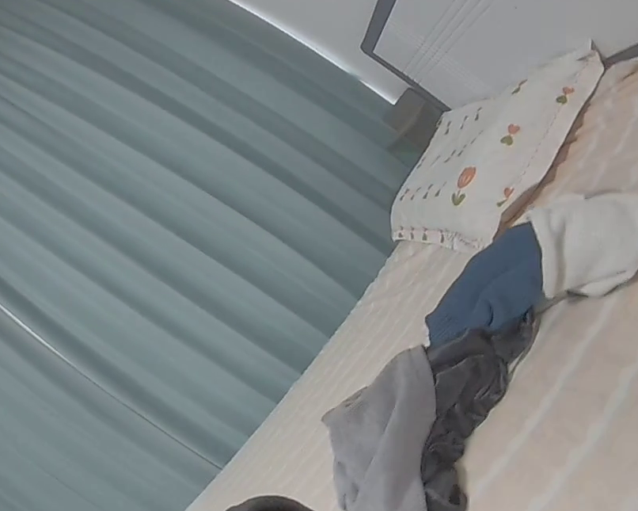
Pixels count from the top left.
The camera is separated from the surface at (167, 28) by 1.54 meters.
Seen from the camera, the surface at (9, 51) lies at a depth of 1.47 meters.
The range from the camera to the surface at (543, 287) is 0.44 meters.
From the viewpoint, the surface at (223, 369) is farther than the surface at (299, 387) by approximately 0.39 meters.
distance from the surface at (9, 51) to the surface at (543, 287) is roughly 2.18 meters
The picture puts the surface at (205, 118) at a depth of 1.58 meters.
